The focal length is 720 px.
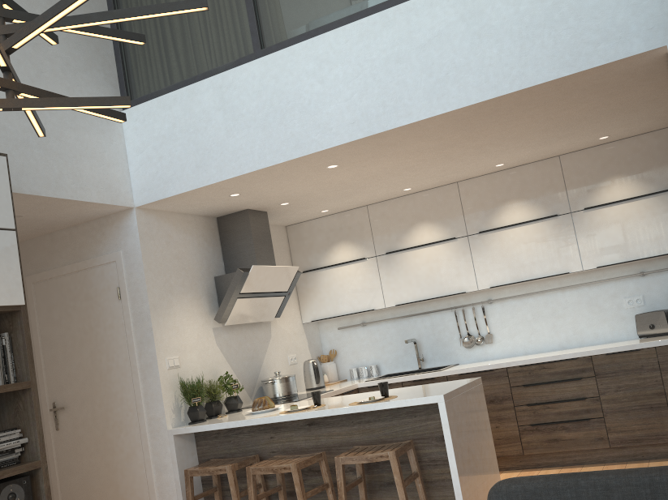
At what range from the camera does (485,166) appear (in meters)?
5.73

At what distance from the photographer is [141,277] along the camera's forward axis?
4997 mm

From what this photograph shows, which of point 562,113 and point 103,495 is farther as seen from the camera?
point 103,495

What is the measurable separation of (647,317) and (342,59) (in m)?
3.16

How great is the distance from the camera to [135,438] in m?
4.98

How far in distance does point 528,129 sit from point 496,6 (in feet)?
3.46

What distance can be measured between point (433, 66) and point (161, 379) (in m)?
2.72

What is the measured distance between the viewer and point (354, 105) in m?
4.31

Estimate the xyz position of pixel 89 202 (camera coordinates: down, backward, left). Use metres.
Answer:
(-0.31, -4.68, 1.58)

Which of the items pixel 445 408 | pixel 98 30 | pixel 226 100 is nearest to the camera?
pixel 98 30

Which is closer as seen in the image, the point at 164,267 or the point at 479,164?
the point at 164,267

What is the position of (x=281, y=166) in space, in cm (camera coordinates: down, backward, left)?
(-53, -461, 34)

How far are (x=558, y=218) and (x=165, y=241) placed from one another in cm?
308

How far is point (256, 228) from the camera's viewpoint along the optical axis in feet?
19.1

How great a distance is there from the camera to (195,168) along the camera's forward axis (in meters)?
4.82

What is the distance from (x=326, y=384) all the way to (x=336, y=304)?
2.45 ft

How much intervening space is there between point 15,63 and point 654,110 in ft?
13.5

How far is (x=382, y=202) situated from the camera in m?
6.46

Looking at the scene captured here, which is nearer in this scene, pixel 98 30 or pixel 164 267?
pixel 98 30

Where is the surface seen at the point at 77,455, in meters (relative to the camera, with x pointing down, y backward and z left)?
(1.49, -5.21, 1.86)

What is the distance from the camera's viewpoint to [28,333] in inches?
143

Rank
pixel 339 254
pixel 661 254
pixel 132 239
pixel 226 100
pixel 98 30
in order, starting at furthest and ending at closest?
pixel 339 254
pixel 661 254
pixel 132 239
pixel 226 100
pixel 98 30

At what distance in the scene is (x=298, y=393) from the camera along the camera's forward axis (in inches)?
245
